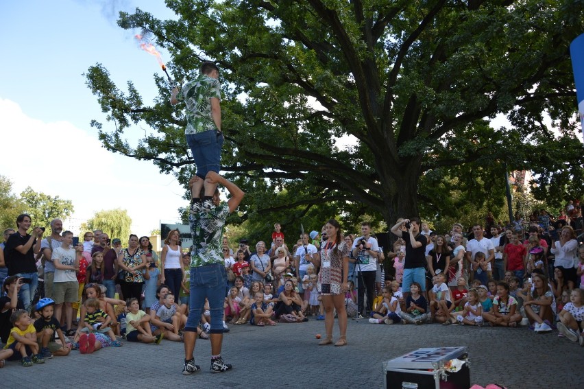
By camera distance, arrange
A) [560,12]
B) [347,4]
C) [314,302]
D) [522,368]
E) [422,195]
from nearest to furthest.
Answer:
1. [522,368]
2. [560,12]
3. [314,302]
4. [347,4]
5. [422,195]

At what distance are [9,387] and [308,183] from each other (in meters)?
17.2

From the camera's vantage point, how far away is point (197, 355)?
7492mm

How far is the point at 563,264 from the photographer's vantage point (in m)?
10.2

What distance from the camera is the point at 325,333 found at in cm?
901

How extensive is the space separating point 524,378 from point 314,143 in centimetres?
1647

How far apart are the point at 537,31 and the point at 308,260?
27.1 ft

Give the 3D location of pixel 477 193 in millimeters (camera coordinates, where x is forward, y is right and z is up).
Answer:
(24250, 8362, 62)

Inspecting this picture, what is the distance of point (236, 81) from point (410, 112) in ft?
20.3

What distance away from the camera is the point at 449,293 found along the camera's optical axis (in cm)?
1166

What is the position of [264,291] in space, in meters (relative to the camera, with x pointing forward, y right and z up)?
(13.22, -0.67, -2.39)

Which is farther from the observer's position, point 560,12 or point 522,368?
point 560,12

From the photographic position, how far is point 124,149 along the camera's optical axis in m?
19.0

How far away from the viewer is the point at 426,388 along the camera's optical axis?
393 cm

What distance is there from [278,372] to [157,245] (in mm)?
28857

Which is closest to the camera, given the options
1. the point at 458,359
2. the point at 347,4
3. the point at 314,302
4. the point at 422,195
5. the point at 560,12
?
the point at 458,359

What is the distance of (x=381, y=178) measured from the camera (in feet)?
61.1

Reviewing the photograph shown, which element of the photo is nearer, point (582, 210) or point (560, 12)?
point (560, 12)

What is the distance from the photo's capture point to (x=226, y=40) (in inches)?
701

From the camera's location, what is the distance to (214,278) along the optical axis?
233 inches

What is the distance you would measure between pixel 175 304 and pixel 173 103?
532 cm

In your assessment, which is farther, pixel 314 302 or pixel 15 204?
pixel 15 204

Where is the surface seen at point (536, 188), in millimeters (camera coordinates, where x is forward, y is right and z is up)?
(19500, 8862, 224)
